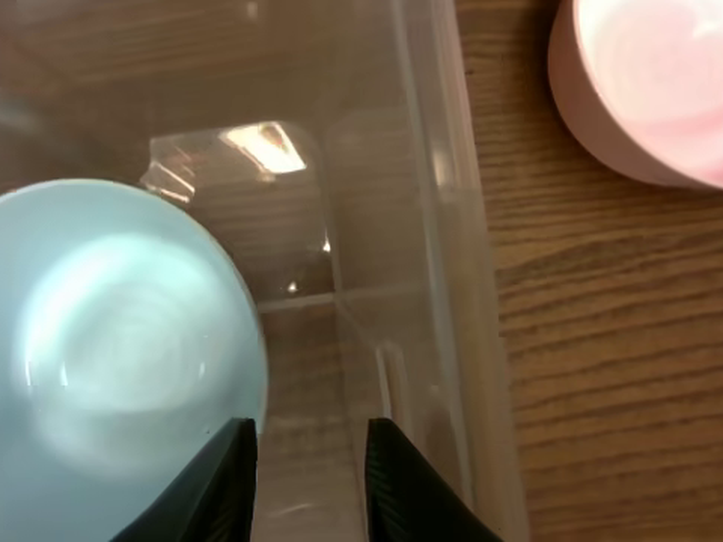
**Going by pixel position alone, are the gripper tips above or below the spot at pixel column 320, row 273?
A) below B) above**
A

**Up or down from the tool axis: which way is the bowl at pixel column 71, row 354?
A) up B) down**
B

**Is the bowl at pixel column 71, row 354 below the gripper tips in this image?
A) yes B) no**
B

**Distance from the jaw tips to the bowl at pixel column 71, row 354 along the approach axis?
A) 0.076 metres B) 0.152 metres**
A

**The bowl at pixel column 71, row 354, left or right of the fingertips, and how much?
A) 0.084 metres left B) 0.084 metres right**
A

